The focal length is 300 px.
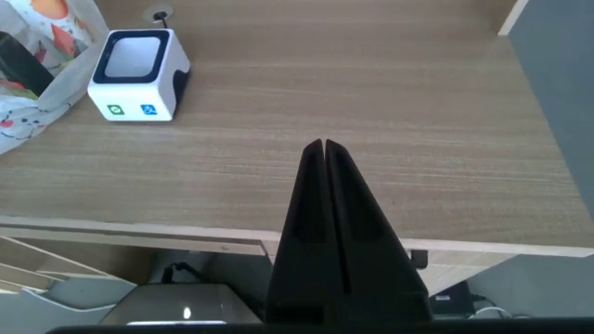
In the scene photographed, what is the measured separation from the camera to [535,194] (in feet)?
1.16

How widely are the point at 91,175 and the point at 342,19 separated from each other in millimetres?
474

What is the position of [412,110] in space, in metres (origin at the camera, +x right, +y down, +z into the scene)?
(0.161, -0.076, 0.420)

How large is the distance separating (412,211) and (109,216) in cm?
34.6

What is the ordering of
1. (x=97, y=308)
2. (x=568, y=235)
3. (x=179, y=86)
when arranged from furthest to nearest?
(x=97, y=308) → (x=179, y=86) → (x=568, y=235)

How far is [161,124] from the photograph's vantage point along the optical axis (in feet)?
1.37

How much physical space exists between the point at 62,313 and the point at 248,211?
3.414 feet

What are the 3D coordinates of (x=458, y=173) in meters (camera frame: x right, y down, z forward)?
(0.197, 0.010, 0.369)

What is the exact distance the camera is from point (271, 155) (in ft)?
1.26

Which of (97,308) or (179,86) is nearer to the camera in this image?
(179,86)

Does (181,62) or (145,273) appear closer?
(181,62)

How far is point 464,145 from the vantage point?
390mm

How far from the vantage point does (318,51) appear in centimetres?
49.7

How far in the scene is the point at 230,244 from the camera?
40.7 cm

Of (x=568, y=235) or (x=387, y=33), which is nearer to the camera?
(x=568, y=235)

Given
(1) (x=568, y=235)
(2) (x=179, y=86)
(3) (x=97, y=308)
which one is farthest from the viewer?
(3) (x=97, y=308)

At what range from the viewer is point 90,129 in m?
0.42

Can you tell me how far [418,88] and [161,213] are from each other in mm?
384

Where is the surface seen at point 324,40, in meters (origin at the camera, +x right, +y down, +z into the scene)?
(0.048, -0.213, 0.515)

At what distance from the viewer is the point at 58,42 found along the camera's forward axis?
0.45 metres

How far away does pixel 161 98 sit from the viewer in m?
0.39

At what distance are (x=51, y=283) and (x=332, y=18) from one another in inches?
48.03

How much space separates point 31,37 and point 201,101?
0.25 m
